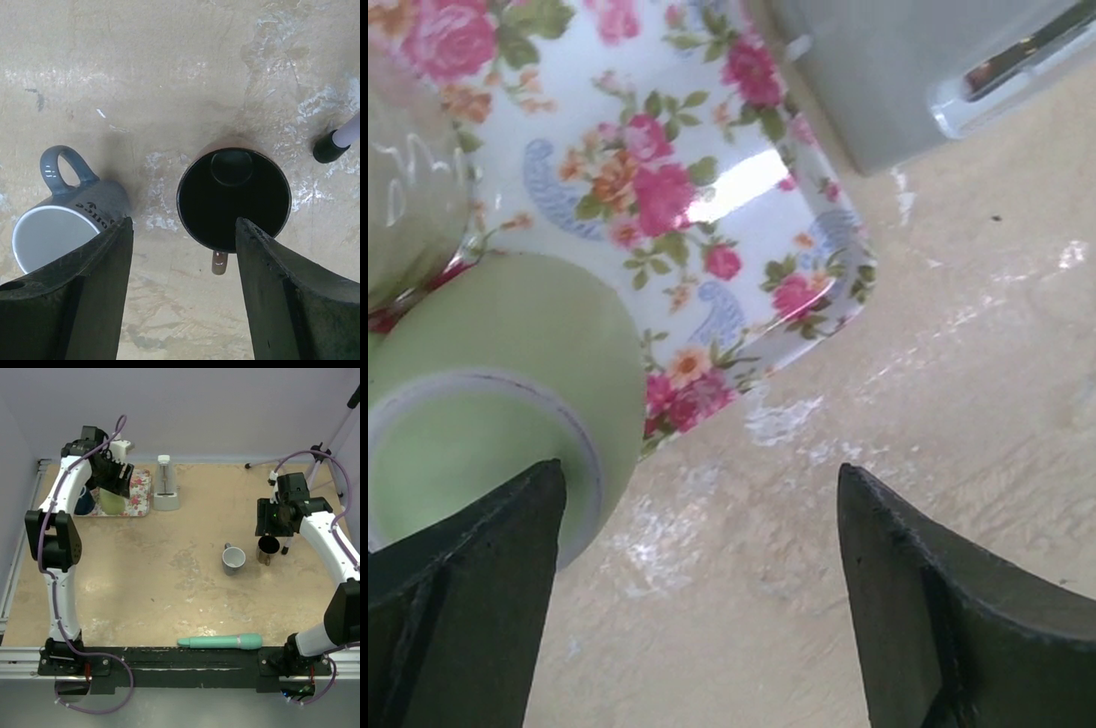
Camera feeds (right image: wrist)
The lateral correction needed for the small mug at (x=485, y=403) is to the left.
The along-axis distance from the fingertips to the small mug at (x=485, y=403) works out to 1.2 centimetres.
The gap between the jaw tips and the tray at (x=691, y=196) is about 12.3 centimetres.
